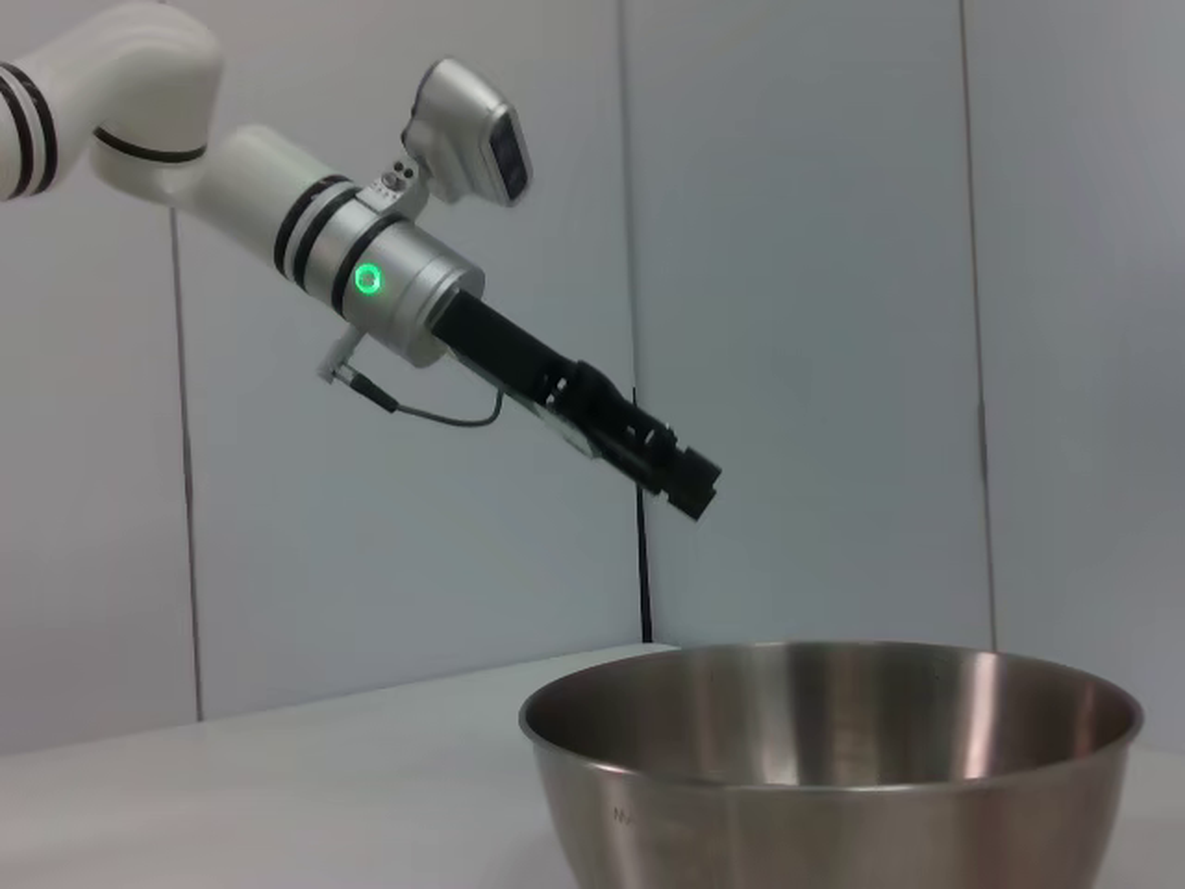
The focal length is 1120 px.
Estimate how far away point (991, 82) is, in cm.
68.7
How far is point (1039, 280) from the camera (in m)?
0.671
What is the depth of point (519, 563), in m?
0.985
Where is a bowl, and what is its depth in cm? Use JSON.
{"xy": [797, 763], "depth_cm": 50.1}
